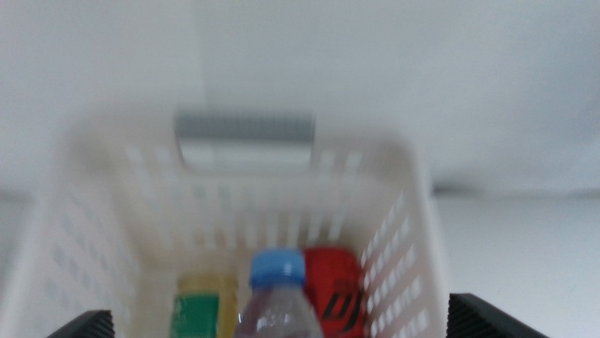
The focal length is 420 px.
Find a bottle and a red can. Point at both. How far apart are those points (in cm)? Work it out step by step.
Bottle: pixel (204, 313), depth ≈ 28.8 cm
Red can: pixel (332, 287), depth ≈ 31.0 cm
Difference across the image ≈ 8.8 cm
Depth difference = 31.0 - 28.8 = 2.2 cm
Total distance = √(difference across the image² + depth difference²) = √(8.8² + 2.2²) = 9.1 cm
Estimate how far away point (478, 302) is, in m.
0.098
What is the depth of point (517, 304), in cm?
34.0
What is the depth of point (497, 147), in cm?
33.5
